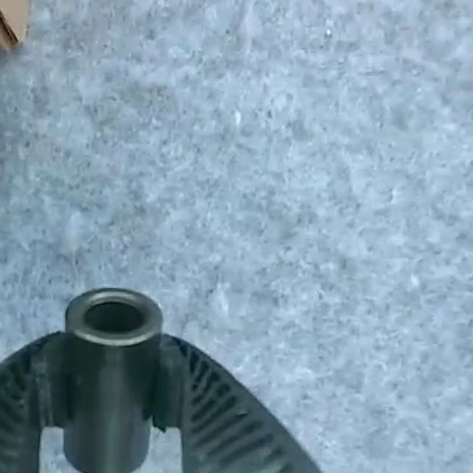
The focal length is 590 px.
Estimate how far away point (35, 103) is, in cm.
16.5
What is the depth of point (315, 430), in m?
0.156
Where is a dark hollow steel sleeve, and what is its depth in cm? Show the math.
Position in the image: (115, 356)
Edge pixels: (67, 381), (153, 385)
Apparent size = sqrt((153 - 67)^2 + (385 - 381)^2) = 86 px
Real size: about 1.6 cm
Distance = focal length * real size / apparent size = 590 * 1.6 / 86 = 11.0 cm
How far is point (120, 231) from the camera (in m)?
0.162
